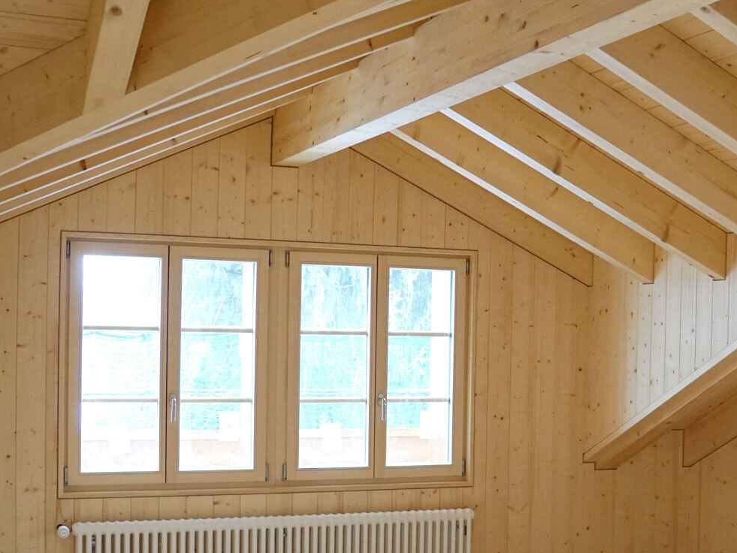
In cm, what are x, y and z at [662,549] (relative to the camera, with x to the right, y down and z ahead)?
(186, 173, 693)

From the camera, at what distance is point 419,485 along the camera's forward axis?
6470mm

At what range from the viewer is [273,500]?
20.4 feet

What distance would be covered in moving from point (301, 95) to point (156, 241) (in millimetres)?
1148

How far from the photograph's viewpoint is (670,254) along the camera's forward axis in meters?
6.03

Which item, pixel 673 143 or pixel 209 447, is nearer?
pixel 673 143

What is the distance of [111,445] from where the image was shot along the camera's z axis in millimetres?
6006

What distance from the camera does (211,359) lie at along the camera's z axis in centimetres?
616

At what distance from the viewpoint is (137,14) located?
104 inches

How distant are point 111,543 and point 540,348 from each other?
8.82 feet

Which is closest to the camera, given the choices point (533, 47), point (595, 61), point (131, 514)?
point (533, 47)

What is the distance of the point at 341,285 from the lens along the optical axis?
642cm

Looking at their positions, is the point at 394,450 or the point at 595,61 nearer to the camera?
the point at 595,61

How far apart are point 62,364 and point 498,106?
2.59m

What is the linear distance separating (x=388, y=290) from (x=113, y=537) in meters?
2.00

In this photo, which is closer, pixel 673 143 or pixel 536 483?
pixel 673 143

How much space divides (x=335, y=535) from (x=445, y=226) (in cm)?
187

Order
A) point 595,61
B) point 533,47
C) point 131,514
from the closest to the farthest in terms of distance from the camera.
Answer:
1. point 533,47
2. point 595,61
3. point 131,514

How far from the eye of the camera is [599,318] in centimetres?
675

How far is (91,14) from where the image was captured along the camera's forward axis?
2827mm

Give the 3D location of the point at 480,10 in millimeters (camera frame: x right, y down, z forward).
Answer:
(370, -871, 3732)

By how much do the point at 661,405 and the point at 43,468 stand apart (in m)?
3.27

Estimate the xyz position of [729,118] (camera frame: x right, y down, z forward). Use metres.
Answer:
(1.30, -0.57, 3.99)
